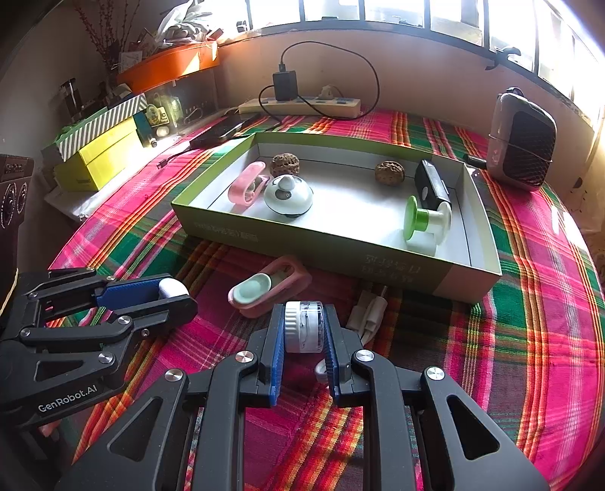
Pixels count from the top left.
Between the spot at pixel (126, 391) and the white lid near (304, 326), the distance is 13 centimeters.
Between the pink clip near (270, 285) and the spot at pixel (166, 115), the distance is 55 centimeters.
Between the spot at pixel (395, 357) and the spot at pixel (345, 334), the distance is 5 centimeters.
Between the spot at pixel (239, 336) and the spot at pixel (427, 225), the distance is 15 centimeters.
